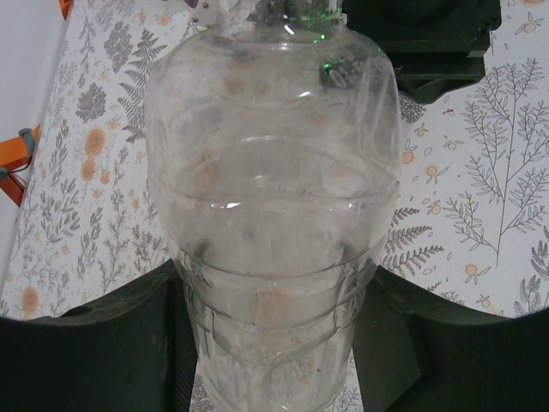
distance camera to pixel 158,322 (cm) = 9.7
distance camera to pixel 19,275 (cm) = 52.5
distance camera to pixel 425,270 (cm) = 29.0
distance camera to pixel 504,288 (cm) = 26.6
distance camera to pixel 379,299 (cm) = 9.9
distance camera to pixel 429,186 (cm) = 29.4
